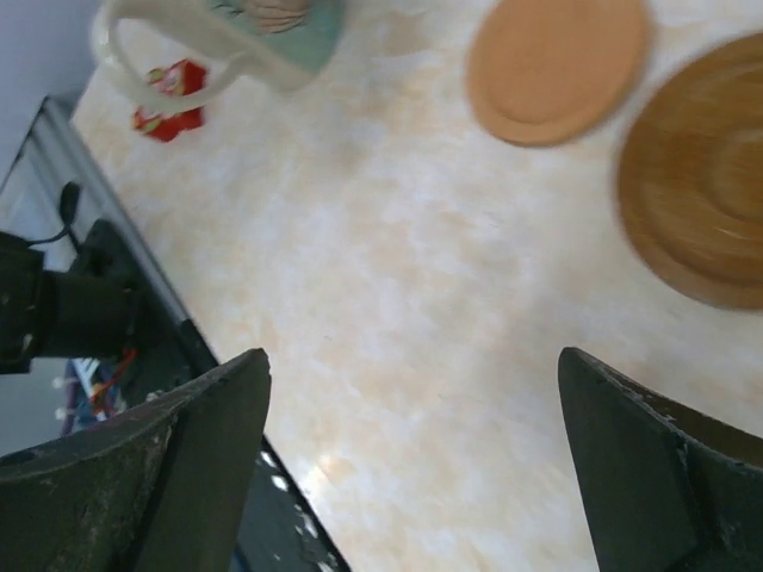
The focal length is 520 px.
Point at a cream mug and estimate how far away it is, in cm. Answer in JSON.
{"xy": [271, 36], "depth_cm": 29.5}
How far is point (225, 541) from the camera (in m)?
0.116
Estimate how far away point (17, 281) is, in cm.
30.8
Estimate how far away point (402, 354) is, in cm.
27.7
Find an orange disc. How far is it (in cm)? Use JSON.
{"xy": [559, 48], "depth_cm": 24.5}
